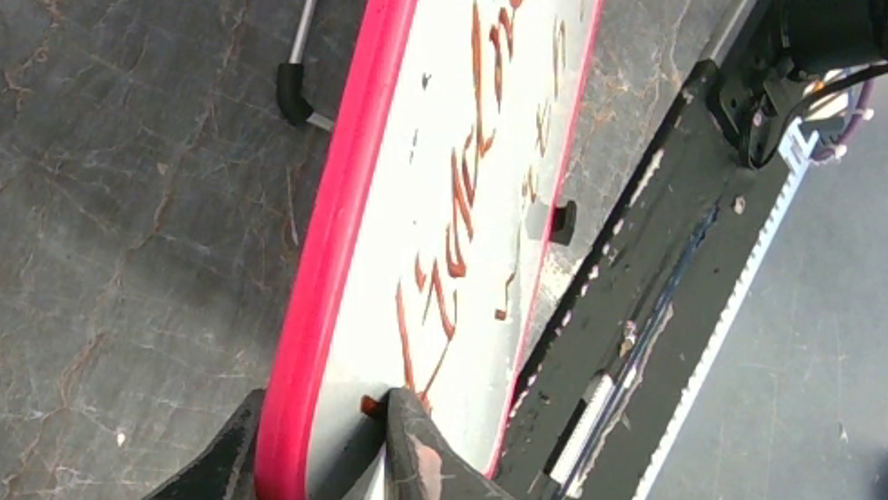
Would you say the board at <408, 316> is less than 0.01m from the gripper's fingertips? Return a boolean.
False
